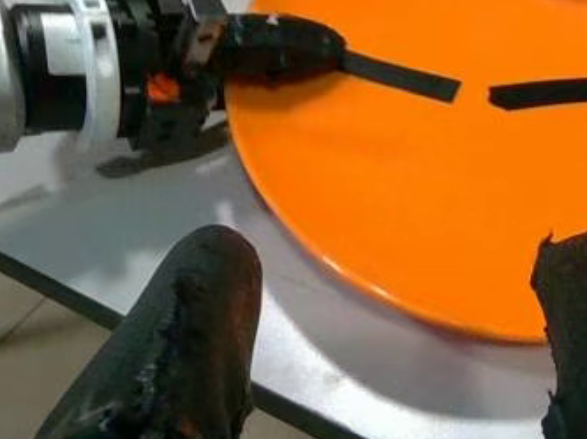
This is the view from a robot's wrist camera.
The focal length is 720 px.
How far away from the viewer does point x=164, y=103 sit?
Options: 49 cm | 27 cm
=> 27 cm
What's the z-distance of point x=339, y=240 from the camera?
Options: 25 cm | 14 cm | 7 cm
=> 25 cm
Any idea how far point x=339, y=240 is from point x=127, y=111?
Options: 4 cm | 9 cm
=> 9 cm
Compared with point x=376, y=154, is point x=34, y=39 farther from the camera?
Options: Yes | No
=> No
